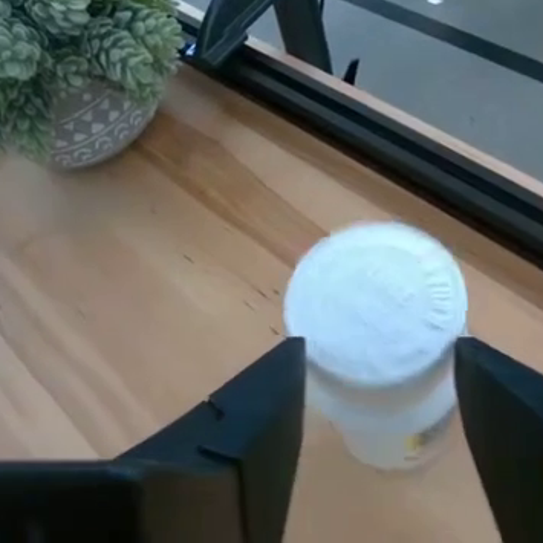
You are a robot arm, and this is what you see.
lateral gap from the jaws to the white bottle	0.2 cm left
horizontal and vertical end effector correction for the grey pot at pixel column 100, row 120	13.2 cm left; 4.0 cm up
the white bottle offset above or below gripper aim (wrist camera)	0.9 cm up
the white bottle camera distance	11.8 cm
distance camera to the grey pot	24.8 cm
